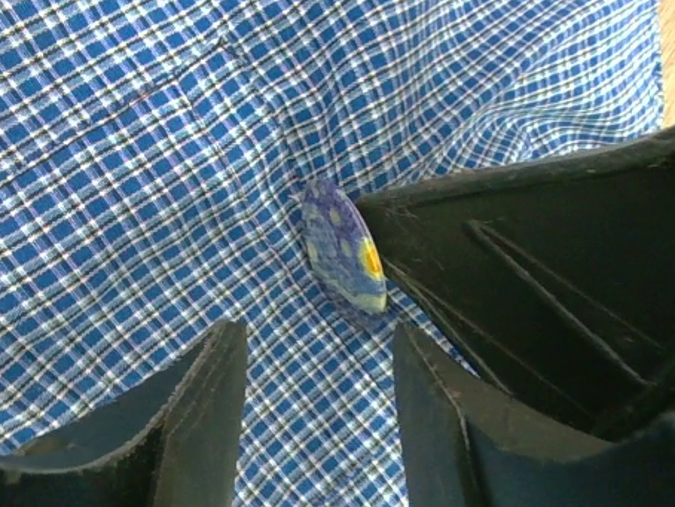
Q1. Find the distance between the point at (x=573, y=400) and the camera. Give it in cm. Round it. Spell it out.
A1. eleven centimetres

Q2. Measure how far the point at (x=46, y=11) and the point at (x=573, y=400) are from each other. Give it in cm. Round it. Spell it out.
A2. fourteen centimetres

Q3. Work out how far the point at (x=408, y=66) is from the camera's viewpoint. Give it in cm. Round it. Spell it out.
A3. eighteen centimetres

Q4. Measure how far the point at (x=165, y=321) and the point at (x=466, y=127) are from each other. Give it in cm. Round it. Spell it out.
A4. eleven centimetres

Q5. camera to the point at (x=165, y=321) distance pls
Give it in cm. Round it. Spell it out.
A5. fifteen centimetres

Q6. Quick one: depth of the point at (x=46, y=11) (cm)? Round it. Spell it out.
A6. thirteen centimetres

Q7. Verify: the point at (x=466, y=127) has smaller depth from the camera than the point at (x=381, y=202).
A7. no

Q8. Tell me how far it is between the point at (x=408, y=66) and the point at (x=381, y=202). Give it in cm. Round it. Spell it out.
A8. six centimetres

